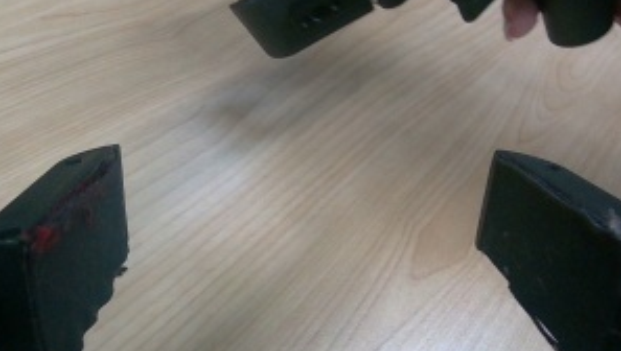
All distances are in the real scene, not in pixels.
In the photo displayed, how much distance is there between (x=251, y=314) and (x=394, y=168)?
111 mm

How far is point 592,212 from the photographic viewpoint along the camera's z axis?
76 mm

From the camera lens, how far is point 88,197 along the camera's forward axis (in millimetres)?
76

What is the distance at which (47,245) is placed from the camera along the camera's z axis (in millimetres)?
64

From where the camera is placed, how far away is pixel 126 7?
24.9cm

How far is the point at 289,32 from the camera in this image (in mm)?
141

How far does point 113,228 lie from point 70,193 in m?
0.016

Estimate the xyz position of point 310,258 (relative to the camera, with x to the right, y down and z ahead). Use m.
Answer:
(-0.001, 0.036, 0.201)

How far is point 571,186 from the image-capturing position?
84mm

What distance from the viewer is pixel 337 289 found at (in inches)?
7.78

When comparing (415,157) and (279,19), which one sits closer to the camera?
(279,19)

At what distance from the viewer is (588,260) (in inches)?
2.96

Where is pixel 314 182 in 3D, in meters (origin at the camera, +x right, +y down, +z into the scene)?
(0.001, 0.003, 0.224)

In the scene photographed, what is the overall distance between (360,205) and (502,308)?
0.078 meters

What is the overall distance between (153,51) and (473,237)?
7.59 inches

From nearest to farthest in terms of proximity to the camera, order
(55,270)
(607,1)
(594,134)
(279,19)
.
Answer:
(55,270) → (279,19) → (607,1) → (594,134)

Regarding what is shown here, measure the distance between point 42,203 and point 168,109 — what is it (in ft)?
0.520

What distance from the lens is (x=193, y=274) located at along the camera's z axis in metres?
0.180

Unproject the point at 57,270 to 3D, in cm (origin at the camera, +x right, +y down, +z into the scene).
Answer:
(-3.9, 1.5, 6.7)

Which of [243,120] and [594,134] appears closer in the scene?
[243,120]

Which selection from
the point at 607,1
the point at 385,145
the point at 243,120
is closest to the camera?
the point at 607,1

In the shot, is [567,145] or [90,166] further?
[567,145]

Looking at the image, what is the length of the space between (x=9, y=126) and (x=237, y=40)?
13.1 cm
